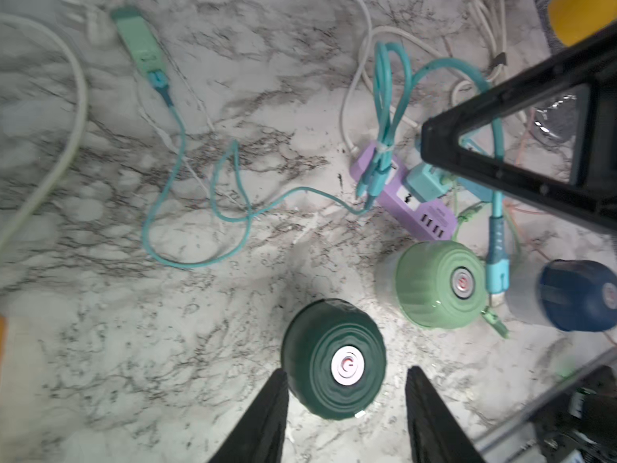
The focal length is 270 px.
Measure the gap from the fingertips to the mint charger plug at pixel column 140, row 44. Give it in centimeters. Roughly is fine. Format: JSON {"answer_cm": 35}
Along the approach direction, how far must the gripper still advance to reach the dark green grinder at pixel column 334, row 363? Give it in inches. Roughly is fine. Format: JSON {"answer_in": 3}
